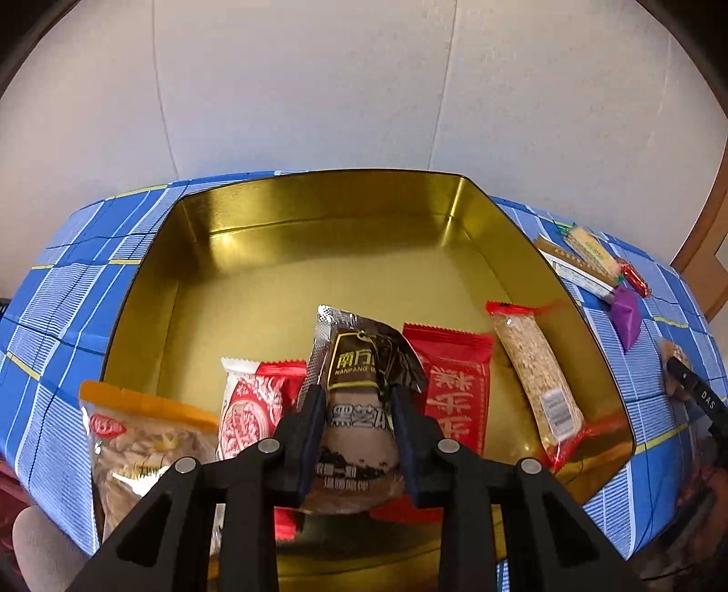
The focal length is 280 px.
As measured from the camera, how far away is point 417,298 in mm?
199

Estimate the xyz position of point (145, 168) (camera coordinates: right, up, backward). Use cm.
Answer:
(-34.4, 23.9, -30.6)

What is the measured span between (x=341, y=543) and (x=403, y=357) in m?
0.100

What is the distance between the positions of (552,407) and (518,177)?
347mm

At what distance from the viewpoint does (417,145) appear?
0.310 m

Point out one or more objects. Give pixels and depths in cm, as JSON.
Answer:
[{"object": "pale nut bag", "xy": [137, 446], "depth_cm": 7.8}, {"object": "red-and-white packet", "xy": [255, 410], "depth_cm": 12.0}, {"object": "gold tin", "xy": [319, 205], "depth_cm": 23.7}, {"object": "grain bar", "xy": [537, 378], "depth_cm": 13.8}, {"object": "brown sesame snack packet", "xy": [362, 387], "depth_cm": 11.2}, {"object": "red packet", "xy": [455, 387], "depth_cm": 14.2}]

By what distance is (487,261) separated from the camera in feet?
0.746

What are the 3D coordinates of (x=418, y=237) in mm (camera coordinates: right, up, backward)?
(55, 71, -241)

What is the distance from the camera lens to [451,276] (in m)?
0.214

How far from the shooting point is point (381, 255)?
22.4cm

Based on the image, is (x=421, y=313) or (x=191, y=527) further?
(x=421, y=313)

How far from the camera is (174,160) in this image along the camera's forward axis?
1.011 feet

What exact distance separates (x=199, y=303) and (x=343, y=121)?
10.84 inches

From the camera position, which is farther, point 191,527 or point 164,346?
point 164,346

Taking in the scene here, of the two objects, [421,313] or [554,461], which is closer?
[554,461]

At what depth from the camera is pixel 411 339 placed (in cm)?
16.3

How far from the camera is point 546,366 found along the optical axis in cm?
13.9

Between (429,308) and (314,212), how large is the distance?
0.136 metres
